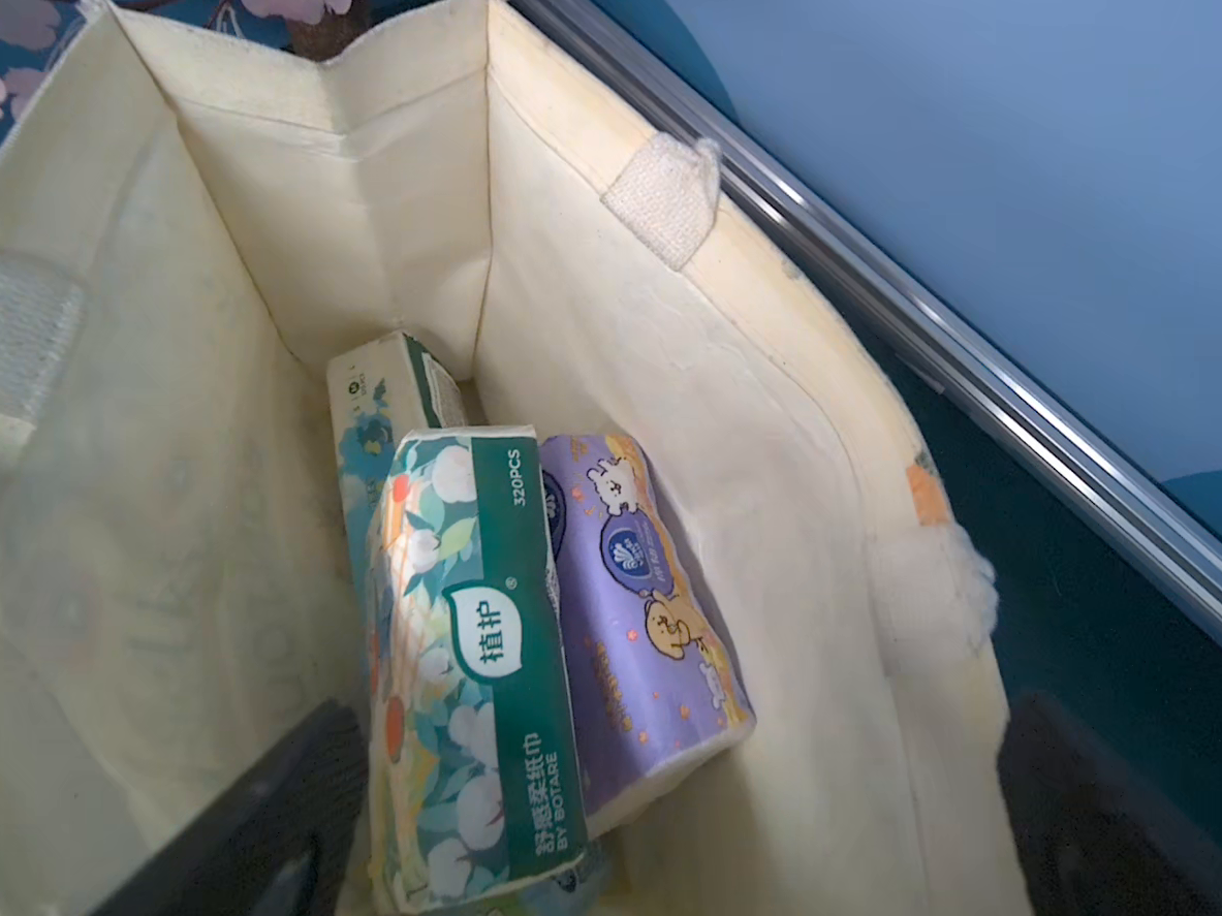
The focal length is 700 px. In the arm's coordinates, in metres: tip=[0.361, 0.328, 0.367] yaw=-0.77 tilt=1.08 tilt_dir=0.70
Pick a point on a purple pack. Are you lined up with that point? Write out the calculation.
Purple pack: pixel (655, 681)
Where the gripper would land if lowered straight down: (582, 834)
Offset right in the image ≈ 0.023 m
Offset up in the image ≈ 0.044 m
Image right, in the arm's axes = (cos(yaw), sin(yaw)) = (cos(-0.77), sin(-0.77)) = (0.718, -0.696)
Image up, in the arm's axes = (-sin(yaw), cos(yaw)) = (0.696, 0.718)
Move = offset right × image right + offset up × image up = 0.023 × (0.718, -0.696) + 0.044 × (0.696, 0.718) = (0.047, 0.016) m
Target = tip + move = (0.361, 0.328) + (0.047, 0.016) = (0.408, 0.344) m
Length of the move = √(0.047² + 0.016²) = 0.050 m
Lined up (within 0.02 m)? 0.050 ≥ 0.02, so no
